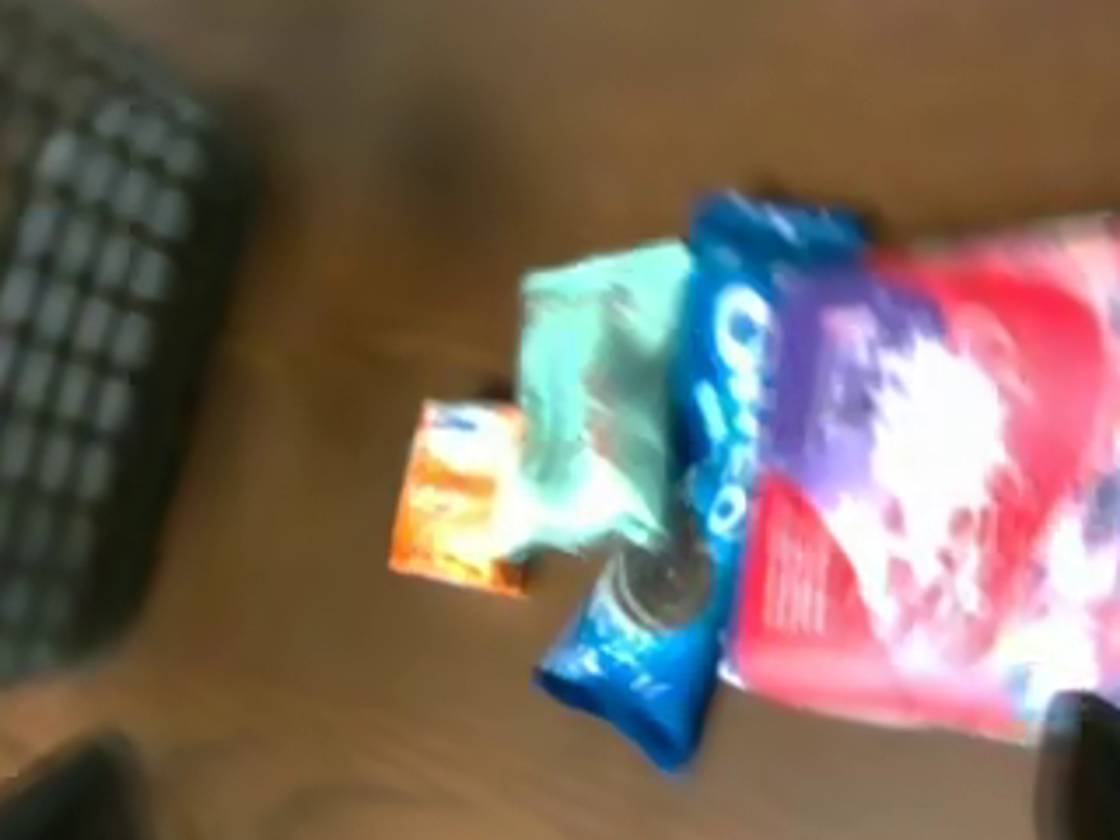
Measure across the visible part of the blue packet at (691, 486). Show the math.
Actual size ≈ 18.6 cm
Edges: (612, 721), (787, 204)
Size in pixels = sqrt((787 - 612)^2 + (721 - 204)^2) = 546 px
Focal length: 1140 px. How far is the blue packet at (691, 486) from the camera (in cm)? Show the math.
Distance from the camera = focal length * actual size / size in pixels = 1140 * 18.6 / 546 = 38.8 cm
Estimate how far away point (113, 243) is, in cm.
58.4
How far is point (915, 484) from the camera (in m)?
0.299
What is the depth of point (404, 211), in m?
0.565
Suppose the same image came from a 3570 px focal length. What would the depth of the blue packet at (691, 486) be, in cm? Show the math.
Distance from the camera = focal length * actual size / size in pixels = 3570 * 18.6 / 546 = 121.6 cm
